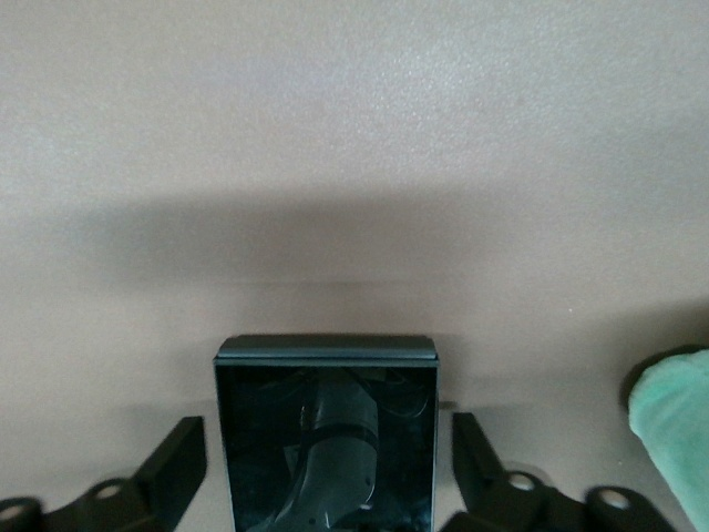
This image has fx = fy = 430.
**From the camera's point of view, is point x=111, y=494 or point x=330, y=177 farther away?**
Point x=330, y=177.

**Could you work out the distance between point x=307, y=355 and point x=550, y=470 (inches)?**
3.8 in.

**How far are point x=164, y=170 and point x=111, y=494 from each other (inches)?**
3.6 in.

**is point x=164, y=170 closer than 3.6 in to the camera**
No.

